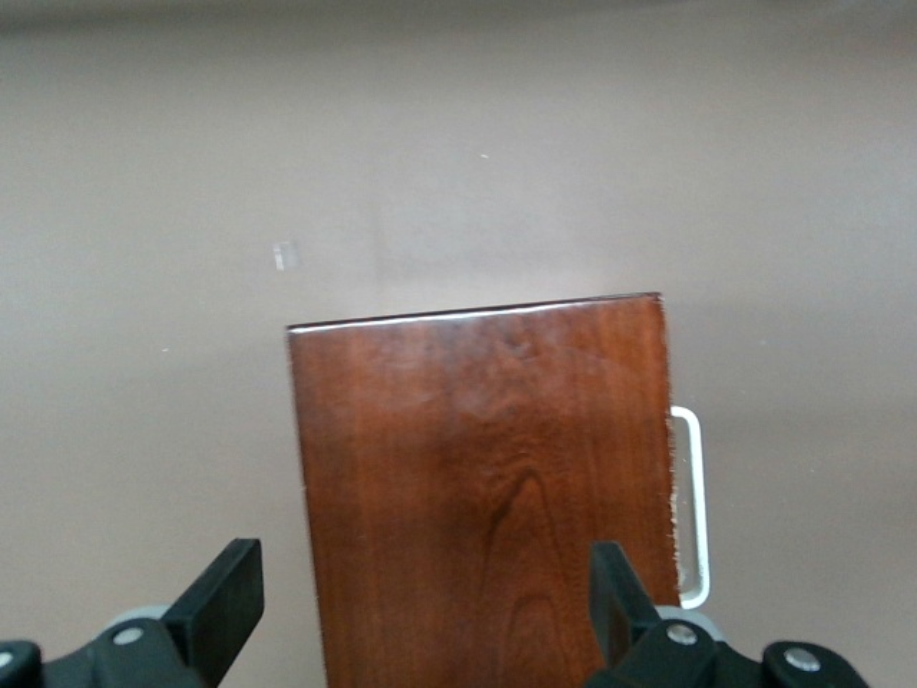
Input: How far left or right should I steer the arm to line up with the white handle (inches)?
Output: 8.6in right, more or less.
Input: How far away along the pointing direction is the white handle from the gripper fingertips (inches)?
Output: 11.9in or so.
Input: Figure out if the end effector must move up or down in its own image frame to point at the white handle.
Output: Down, in its own frame.
